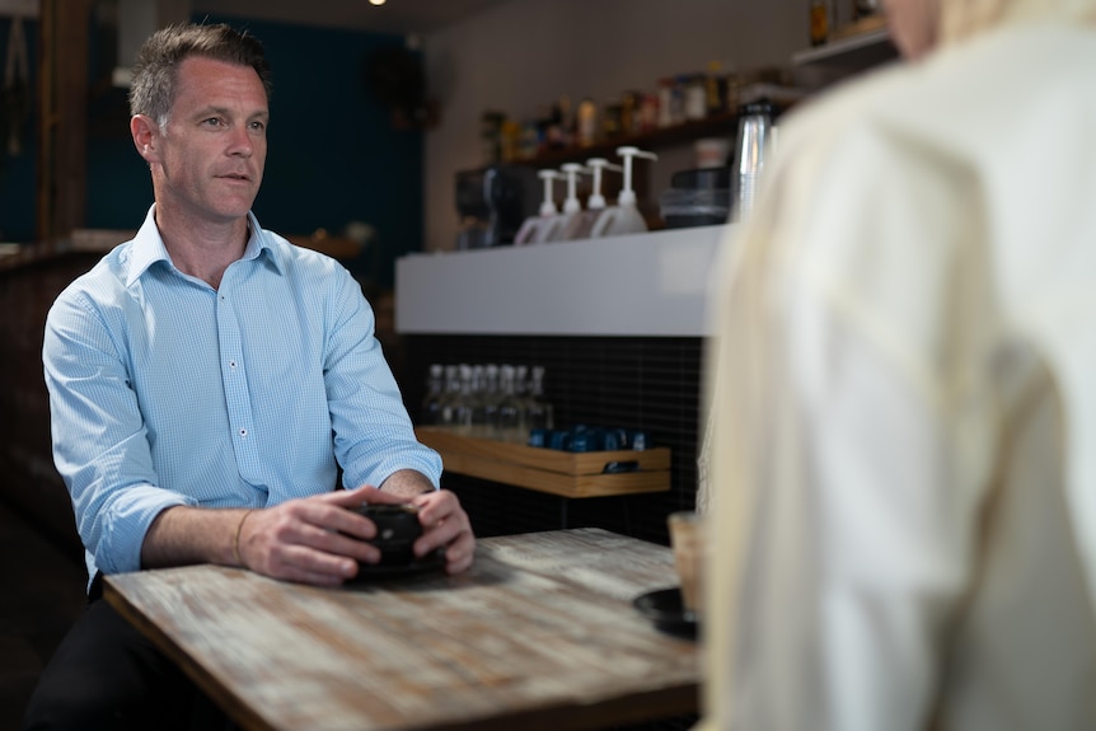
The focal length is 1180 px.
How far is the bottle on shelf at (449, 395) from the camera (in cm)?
353.8
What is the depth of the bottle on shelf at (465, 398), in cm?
344.5
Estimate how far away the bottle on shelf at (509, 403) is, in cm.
332.4
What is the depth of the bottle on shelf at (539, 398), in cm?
331.1
